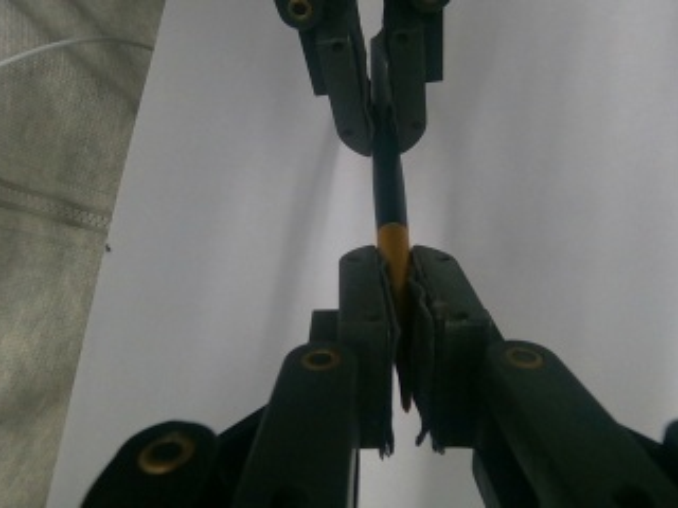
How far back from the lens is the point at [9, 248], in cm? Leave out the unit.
20.1
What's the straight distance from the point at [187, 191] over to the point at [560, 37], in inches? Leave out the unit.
6.7
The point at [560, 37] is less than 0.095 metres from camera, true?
no
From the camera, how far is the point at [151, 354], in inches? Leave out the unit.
7.5
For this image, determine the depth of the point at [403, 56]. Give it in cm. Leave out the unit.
10.2
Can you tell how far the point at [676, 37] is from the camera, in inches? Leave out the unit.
7.4
